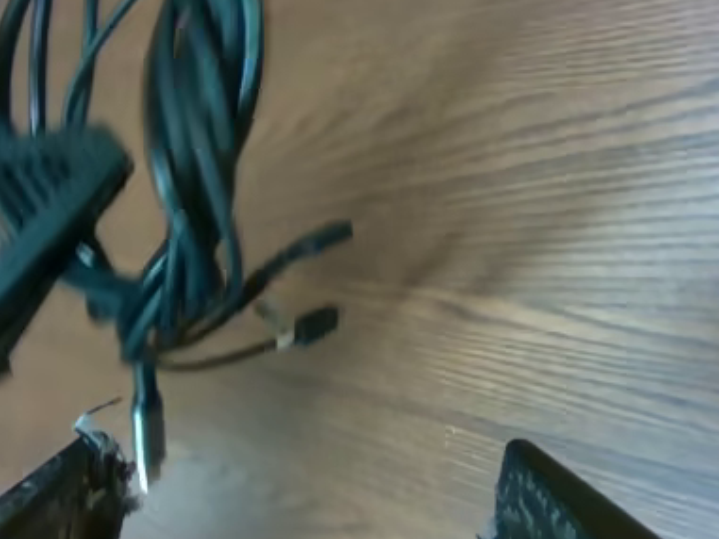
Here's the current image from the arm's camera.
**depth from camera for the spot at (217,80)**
Maybe 155 millimeters.

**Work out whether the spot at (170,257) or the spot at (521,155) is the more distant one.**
the spot at (521,155)

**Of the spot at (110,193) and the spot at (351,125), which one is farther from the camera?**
The more distant is the spot at (351,125).

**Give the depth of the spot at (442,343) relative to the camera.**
391 millimeters from the camera.

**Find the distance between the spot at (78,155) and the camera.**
Close to 174 millimeters.

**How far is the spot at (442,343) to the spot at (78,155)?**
Somewhere around 268 millimeters.

